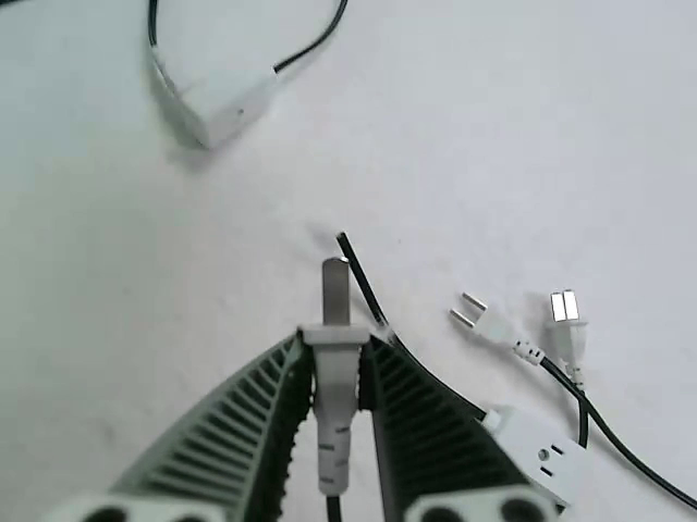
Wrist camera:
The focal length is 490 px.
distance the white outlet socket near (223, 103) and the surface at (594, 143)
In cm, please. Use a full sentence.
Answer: A string stretched from the white outlet socket near (223, 103) to the surface at (594, 143) would measure 24.0 cm.
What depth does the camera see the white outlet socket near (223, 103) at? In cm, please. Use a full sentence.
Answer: The camera is separated from the white outlet socket near (223, 103) by 29.1 cm.
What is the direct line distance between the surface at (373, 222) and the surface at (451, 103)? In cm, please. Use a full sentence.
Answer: The distance separating the surface at (373, 222) and the surface at (451, 103) is roughly 10.1 cm.
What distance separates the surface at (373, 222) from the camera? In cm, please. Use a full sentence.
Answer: Relative to the camera, the surface at (373, 222) sits at a depth of 29.6 cm.
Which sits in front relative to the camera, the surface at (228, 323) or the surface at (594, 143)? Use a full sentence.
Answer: Comparing how far the surface at (228, 323) and the surface at (594, 143) are from the camera, the nearer is the surface at (228, 323).
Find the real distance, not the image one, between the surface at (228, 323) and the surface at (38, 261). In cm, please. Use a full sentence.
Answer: The Euclidean distance from the surface at (228, 323) to the surface at (38, 261) measures 10.9 cm.
